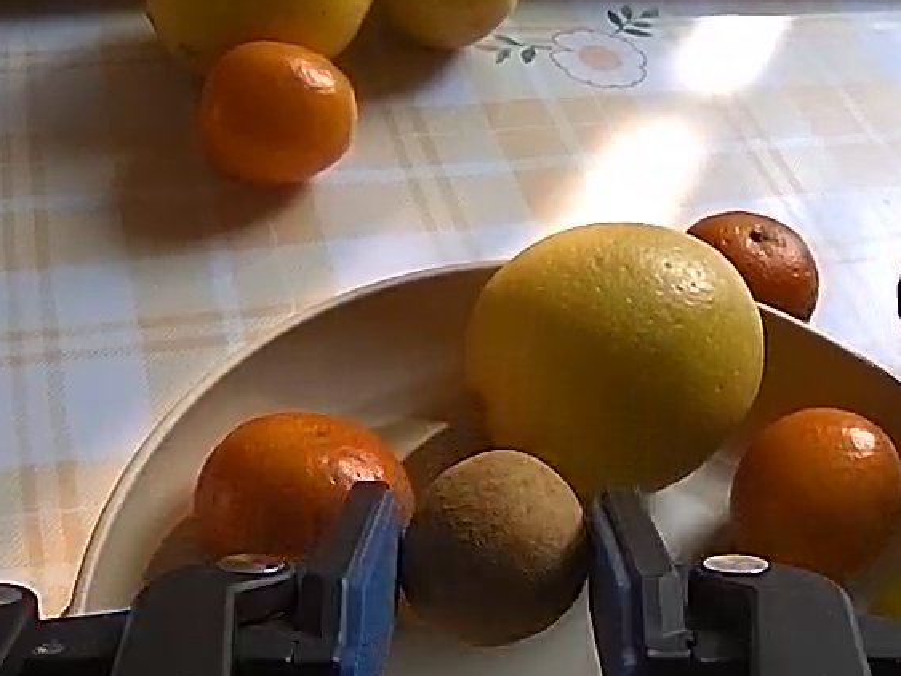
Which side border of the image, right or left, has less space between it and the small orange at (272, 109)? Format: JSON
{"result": "left"}
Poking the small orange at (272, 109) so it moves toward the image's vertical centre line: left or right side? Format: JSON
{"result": "left"}
